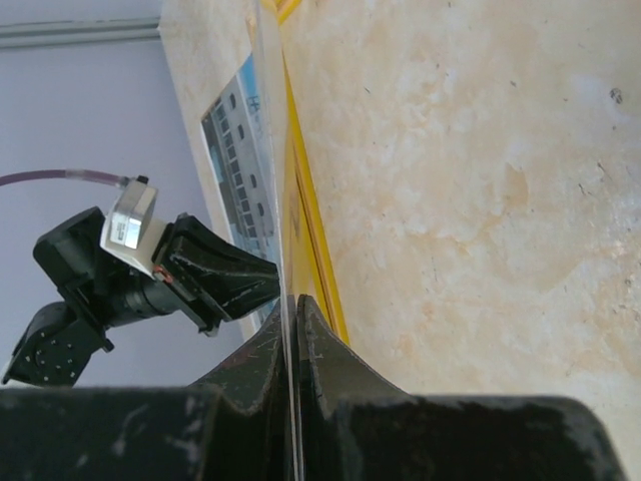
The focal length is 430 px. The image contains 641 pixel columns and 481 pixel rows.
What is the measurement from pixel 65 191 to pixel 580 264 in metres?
0.816

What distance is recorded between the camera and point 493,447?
0.102ft

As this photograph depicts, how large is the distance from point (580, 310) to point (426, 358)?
13.2 centimetres

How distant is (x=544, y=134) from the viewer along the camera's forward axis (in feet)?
0.612

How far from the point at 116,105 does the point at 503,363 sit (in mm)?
811

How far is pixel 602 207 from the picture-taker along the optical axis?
0.567 ft

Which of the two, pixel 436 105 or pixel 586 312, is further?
pixel 436 105

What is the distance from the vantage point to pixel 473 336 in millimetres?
258

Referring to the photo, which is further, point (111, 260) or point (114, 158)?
point (114, 158)

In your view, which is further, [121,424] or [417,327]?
[417,327]

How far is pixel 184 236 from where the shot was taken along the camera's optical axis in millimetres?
389

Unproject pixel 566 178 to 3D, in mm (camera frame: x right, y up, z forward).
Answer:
(103, 26, 183)

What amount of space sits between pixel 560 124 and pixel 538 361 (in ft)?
0.382

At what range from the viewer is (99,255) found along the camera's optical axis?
395 mm

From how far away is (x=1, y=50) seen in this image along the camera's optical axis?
732 mm

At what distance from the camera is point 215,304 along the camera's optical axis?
0.402 meters

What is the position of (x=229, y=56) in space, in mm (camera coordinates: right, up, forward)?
(-106, 214, 501)

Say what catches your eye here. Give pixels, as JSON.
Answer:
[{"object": "clear sheet", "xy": [276, 170]}]
